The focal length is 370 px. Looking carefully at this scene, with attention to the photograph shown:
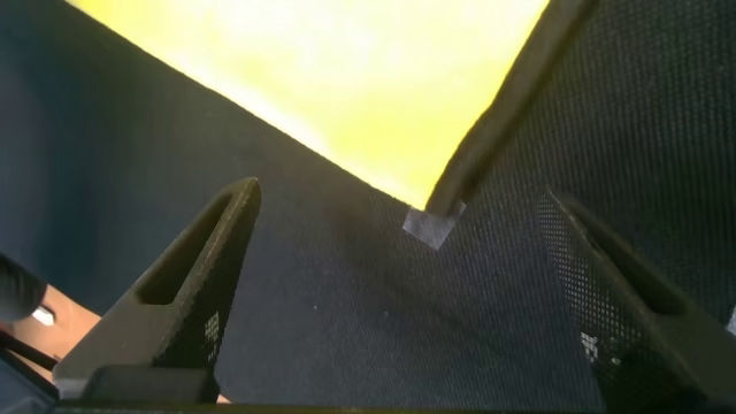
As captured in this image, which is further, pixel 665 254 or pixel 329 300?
pixel 329 300

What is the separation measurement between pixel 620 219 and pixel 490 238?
43 millimetres

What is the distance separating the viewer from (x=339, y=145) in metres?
0.142

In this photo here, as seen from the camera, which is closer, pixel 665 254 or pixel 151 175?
pixel 665 254

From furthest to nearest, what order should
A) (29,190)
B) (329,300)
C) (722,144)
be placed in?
(29,190)
(329,300)
(722,144)

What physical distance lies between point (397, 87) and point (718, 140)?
0.099 meters

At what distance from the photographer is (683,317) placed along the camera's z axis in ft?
0.244

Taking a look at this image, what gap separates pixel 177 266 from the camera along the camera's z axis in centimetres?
8.7

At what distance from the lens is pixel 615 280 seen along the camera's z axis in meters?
0.083

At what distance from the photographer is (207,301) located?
8.5cm

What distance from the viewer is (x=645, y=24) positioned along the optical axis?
10.9 centimetres

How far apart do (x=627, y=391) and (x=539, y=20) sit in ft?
0.333

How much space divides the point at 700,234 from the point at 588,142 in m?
0.046

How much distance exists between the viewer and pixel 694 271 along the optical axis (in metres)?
0.123

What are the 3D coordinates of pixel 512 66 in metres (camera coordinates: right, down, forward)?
(0.047, -0.046, 0.118)

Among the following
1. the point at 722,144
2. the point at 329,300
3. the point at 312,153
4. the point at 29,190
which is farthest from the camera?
the point at 29,190

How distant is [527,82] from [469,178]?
1.46 inches

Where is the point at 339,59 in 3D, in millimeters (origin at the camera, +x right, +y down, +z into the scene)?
(-9, -54, 133)

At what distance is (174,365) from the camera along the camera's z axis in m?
0.070

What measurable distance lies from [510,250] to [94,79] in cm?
21.6

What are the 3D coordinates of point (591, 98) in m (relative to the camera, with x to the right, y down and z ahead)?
(0.073, -0.036, 0.119)

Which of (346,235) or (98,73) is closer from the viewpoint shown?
(346,235)

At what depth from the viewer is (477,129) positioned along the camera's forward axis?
0.417ft
